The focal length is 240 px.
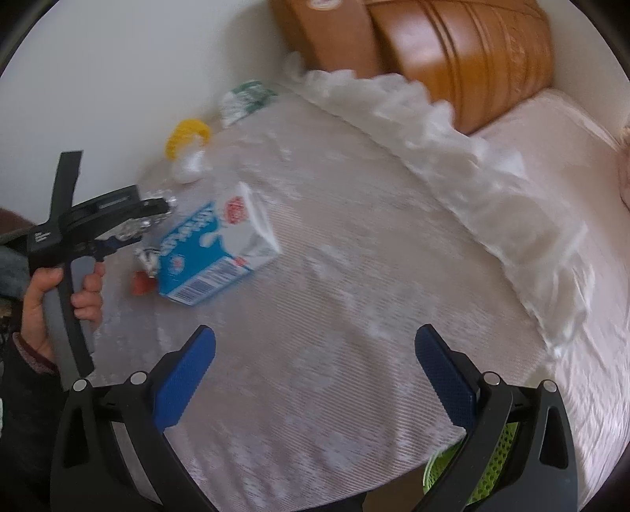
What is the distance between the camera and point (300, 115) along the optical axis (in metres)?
0.287

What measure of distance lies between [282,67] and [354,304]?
48.1 centimetres

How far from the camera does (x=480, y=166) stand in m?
0.157

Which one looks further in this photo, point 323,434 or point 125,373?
point 125,373

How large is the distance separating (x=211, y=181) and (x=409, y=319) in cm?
27.8

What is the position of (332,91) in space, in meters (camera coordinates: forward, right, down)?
(0.275, 0.026, -0.230)

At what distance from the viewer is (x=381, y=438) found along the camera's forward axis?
12.4 centimetres

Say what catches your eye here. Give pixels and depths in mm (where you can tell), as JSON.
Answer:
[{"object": "milk carton", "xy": [214, 252], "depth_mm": 172}, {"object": "green basket", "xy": [491, 464]}]

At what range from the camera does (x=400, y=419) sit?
12.6cm

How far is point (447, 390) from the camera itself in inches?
2.87

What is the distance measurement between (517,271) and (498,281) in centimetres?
1.7

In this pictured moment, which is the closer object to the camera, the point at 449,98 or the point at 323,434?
the point at 323,434

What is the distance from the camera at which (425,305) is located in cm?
15.0

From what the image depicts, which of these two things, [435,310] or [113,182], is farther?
[113,182]

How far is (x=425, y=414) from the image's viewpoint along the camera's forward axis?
122mm

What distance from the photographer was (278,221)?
21.8 centimetres

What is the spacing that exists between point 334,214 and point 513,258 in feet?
0.490

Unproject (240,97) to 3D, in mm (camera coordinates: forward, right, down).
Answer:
(330, -125, -274)
